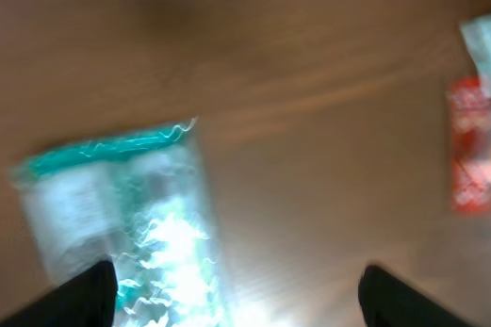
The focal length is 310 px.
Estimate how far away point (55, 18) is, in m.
0.275
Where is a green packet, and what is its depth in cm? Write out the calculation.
Location: (115, 197)
Opposite edges: (42, 260), (213, 228)
Span in the image = √((213 - 42)² + (260 - 228)²) = 174 px
Actual span ≈ 16.2 cm
Depth = focal length · actual span / span in the image = 310 · 16.2 / 174 = 28.9 cm
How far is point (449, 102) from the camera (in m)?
0.348
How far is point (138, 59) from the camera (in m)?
0.289
